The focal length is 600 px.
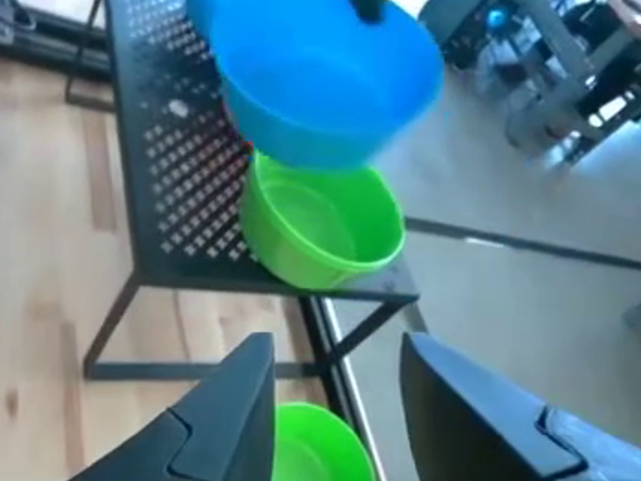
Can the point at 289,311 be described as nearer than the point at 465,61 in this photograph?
Yes

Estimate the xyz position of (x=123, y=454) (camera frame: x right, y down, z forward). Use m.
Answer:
(-0.021, 0.022, 0.061)

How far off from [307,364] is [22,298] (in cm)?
26.3

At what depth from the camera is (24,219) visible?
506mm

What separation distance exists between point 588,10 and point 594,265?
1.361 m

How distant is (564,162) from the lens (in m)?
3.747

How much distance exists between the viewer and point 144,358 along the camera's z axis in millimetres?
490

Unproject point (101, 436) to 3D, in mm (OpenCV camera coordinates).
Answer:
(-163, 146, 434)

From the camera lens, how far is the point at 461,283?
93.14 inches

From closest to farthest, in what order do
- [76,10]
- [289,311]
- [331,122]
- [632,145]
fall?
[331,122] < [289,311] < [76,10] < [632,145]

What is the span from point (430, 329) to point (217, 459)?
6.808ft

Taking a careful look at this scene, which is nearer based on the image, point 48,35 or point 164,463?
point 164,463

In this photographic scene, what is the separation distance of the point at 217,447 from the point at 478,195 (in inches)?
116.16

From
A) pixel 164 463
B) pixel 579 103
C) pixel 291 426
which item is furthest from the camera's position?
pixel 579 103

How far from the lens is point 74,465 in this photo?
411mm

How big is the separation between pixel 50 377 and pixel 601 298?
293.4cm

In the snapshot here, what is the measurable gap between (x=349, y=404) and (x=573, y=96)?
129.00 inches

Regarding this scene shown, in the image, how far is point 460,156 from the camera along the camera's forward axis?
304.7cm

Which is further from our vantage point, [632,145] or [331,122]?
[632,145]

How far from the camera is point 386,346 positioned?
1906 mm

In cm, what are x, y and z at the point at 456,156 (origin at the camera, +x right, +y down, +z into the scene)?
(67.3, -41.4, 302.2)

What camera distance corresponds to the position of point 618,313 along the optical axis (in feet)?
9.573

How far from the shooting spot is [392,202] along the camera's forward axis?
44.4cm
